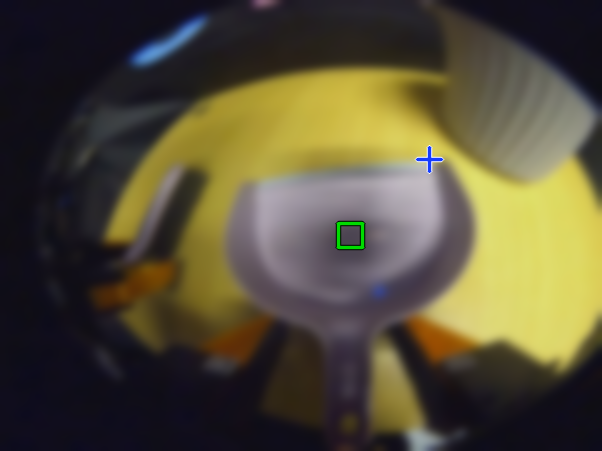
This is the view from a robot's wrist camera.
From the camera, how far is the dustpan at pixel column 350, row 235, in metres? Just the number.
0.149
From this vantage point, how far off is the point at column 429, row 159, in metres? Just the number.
0.161
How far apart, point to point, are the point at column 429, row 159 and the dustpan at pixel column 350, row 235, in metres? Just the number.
0.124
